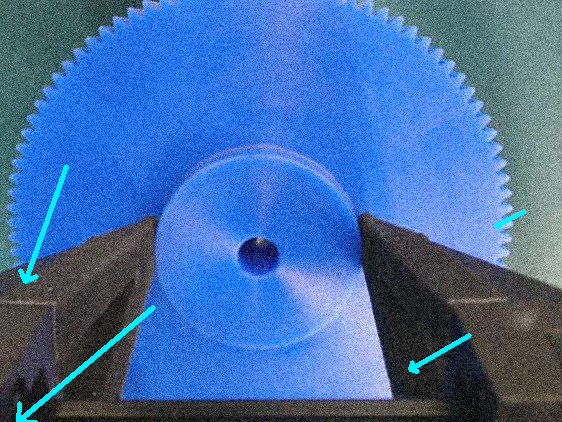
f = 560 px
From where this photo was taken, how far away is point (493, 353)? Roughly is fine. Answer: roughly 9 centimetres
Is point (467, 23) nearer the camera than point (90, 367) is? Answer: no
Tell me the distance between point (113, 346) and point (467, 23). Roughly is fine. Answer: roughly 17 centimetres
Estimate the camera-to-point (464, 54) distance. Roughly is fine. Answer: roughly 22 centimetres
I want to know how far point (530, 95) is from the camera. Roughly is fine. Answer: roughly 23 centimetres
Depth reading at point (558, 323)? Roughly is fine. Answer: roughly 9 centimetres
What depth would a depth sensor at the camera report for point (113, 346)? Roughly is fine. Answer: roughly 14 centimetres
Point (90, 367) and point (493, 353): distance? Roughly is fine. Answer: roughly 9 centimetres
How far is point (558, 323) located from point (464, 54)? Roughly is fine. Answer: roughly 15 centimetres
